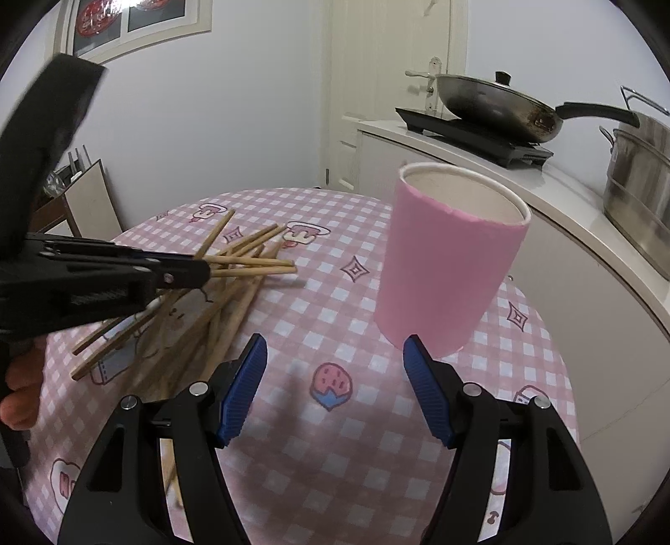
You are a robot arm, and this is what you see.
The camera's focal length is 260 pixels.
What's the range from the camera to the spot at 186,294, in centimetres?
It's 20.4 centimetres away.
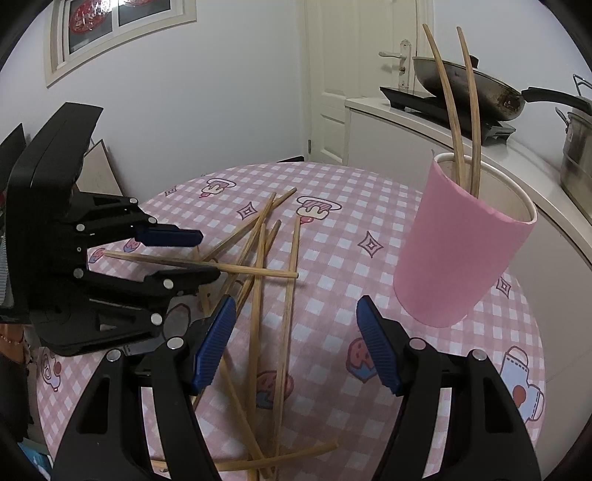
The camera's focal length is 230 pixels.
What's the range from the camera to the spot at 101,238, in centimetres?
It's 11.8 centimetres away.
